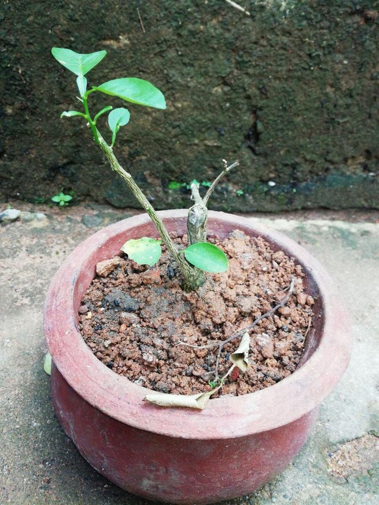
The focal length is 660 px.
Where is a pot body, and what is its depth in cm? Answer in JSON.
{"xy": [174, 456], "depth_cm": 55.8}
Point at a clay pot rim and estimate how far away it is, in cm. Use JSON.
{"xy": [215, 411], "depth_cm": 54.0}
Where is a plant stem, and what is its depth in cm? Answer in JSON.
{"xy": [179, 257], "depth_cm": 61.4}
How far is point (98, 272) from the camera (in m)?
0.664
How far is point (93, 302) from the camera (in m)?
0.643
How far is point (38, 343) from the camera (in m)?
0.801
